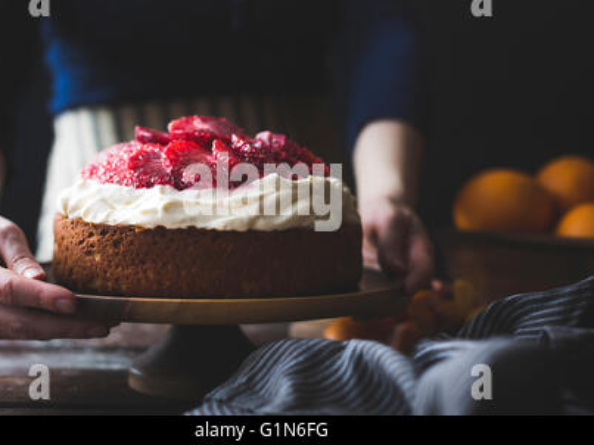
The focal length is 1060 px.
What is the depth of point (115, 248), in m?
0.826
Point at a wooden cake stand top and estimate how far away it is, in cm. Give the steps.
Position in the image: (251, 310)
Edge pixels: (83, 313), (407, 301)
Apparent size = sqrt((407 - 83)^2 + (313 - 301)^2) = 324 px
Actual size: about 23.4 cm
Distance from the camera = focal length * actual size / apparent size = 1060 * 23.4 / 324 = 76.6 cm
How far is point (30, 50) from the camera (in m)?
1.157
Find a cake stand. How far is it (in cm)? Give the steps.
Position in the image: (221, 333)
Edge pixels: (80, 313), (407, 298)
Apparent size = sqrt((407 - 80)^2 + (313 - 298)^2) = 327 px
Actual size: about 25.7 cm
Distance from the camera = focal length * actual size / apparent size = 1060 * 25.7 / 327 = 83.3 cm
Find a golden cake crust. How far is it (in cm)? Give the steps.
Position in the image: (204, 260)
Edge pixels: (53, 257), (360, 263)
Apparent size = sqrt((360 - 53)^2 + (263 - 257)^2) = 307 px
Actual size: about 23.8 cm
Distance from the camera = focal length * actual size / apparent size = 1060 * 23.8 / 307 = 82.2 cm
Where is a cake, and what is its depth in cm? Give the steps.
Position in the image: (207, 217)
Edge pixels: (56, 217), (357, 220)
Apparent size = sqrt((357 - 56)^2 + (220 - 217)^2) = 301 px
Actual size: about 23.5 cm
Distance from the camera = focal length * actual size / apparent size = 1060 * 23.5 / 301 = 82.8 cm
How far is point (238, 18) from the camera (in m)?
1.220
